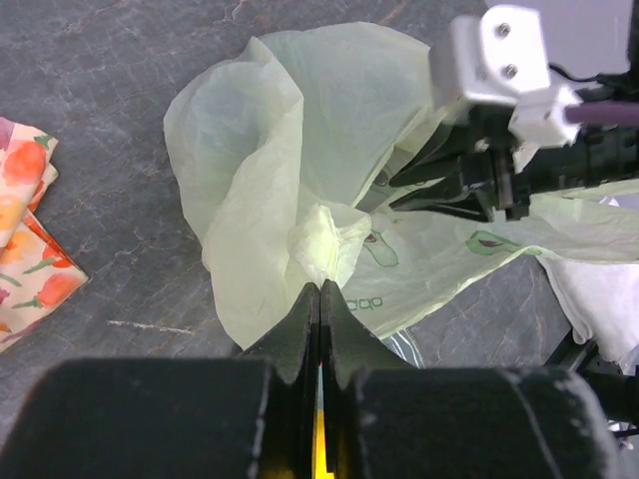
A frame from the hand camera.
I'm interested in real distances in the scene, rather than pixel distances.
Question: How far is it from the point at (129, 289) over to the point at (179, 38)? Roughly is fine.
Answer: approx. 10 in

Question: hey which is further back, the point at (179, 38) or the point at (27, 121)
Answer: the point at (179, 38)

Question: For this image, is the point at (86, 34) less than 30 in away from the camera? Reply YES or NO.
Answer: YES

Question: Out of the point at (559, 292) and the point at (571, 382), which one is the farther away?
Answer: the point at (559, 292)

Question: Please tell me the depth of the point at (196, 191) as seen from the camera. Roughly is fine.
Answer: approx. 13 in

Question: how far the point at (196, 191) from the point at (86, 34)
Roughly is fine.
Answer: approx. 7 in

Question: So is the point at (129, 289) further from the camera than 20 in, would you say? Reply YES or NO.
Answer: NO

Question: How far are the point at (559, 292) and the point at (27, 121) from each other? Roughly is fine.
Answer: approx. 27 in

